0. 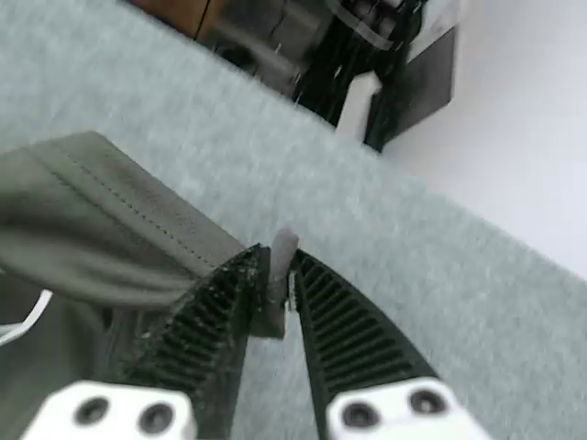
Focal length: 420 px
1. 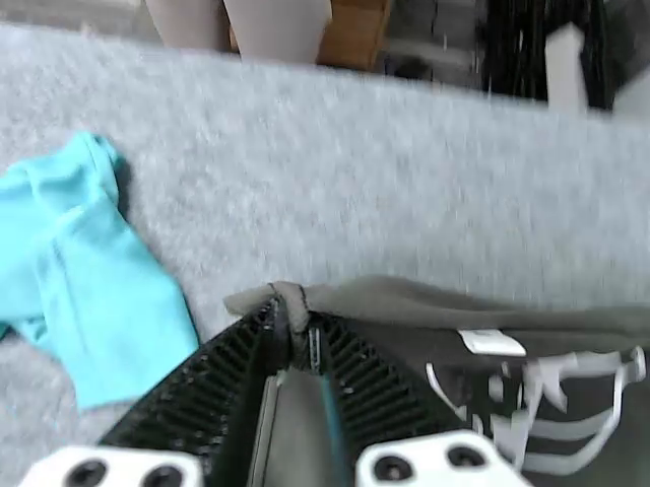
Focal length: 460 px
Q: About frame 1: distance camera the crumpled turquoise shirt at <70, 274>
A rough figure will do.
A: Roughly 11 inches from the viewpoint.
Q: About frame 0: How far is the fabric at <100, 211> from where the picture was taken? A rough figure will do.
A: 7 inches or so.
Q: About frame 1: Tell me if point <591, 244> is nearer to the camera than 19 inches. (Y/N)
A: Y
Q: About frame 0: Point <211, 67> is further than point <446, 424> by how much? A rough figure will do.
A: 10 inches more distance.
